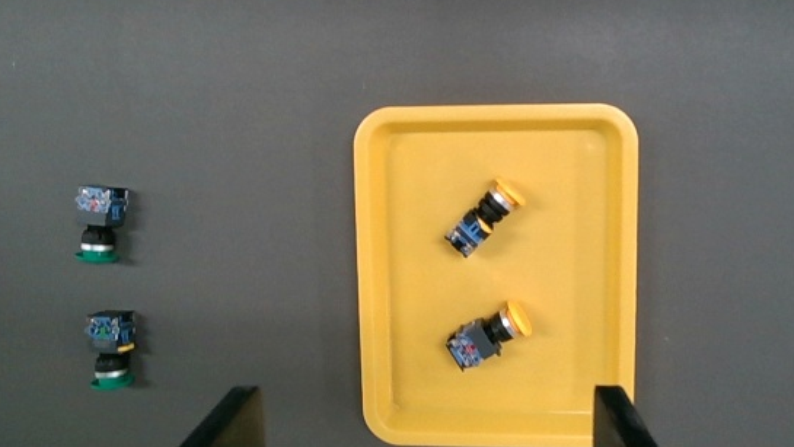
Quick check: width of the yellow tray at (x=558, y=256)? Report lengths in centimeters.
26.4 cm
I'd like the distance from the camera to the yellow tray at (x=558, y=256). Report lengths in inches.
22.0 in
